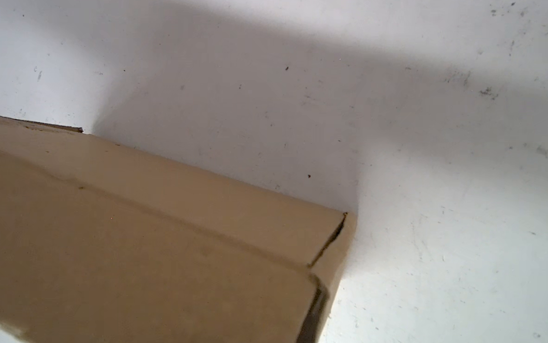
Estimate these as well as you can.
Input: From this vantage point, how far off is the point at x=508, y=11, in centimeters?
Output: 23
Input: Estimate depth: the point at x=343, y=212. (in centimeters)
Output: 25
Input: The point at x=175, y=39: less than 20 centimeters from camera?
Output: No
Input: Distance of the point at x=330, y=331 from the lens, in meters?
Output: 0.24
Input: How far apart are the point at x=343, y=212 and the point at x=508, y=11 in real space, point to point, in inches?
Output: 7
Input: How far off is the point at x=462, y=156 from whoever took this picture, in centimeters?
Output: 23
